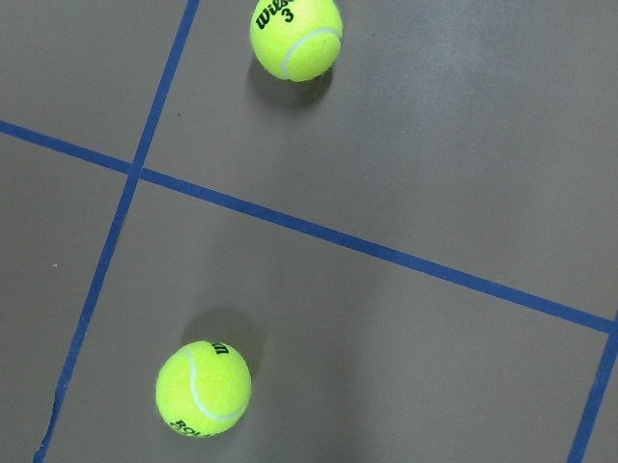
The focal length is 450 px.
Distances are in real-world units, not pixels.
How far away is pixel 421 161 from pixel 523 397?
0.20 m

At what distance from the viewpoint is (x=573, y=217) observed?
0.34m

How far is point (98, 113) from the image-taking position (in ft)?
1.27

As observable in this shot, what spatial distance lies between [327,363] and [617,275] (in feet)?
0.76

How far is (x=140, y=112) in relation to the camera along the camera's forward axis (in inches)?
15.13

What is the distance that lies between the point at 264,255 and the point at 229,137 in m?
0.10

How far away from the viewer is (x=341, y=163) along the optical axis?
363mm

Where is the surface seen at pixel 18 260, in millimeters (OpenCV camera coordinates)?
(-256, 28, 392)

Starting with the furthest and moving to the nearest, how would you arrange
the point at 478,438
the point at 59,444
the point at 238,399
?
the point at 59,444, the point at 478,438, the point at 238,399

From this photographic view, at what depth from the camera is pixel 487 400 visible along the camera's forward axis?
345 millimetres

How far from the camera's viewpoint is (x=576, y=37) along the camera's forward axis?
346mm

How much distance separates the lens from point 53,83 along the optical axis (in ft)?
1.29

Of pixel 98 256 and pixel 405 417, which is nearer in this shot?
pixel 405 417

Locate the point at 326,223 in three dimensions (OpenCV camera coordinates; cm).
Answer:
(1.4, -0.5, 36.3)

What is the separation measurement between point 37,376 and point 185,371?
0.17 metres

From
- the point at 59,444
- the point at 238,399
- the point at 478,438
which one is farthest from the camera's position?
the point at 59,444

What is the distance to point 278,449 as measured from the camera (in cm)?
36.1

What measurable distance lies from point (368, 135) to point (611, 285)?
8.62 inches

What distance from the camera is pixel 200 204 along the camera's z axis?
375 millimetres

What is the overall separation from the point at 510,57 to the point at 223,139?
240 millimetres

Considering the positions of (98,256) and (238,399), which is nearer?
(238,399)

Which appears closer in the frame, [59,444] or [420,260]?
[420,260]

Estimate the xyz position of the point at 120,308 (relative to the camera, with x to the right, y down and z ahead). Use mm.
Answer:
(-161, 67, 380)
